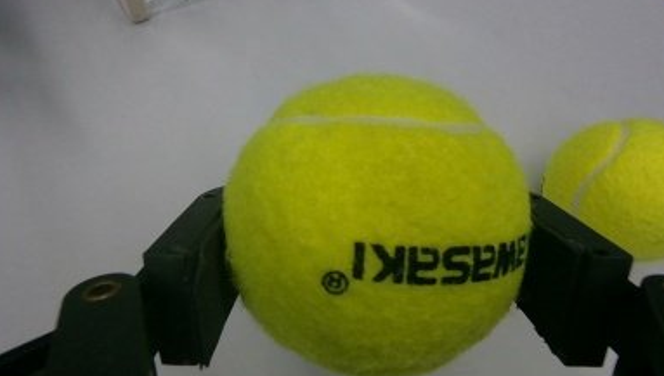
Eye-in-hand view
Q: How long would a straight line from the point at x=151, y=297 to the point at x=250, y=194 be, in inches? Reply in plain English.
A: The distance separating the point at x=151, y=297 and the point at x=250, y=194 is roughly 1.0 in.
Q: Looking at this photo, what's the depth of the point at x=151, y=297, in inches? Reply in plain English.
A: The camera is separated from the point at x=151, y=297 by 2.6 in.
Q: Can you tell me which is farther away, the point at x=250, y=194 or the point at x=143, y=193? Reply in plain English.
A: In terms of distance to the camera, between the point at x=250, y=194 and the point at x=143, y=193 the larger belongs to the point at x=143, y=193.
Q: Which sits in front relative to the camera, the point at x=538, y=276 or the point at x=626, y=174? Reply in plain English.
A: Of the point at x=538, y=276 and the point at x=626, y=174, the one in front from the camera's view is the point at x=538, y=276.
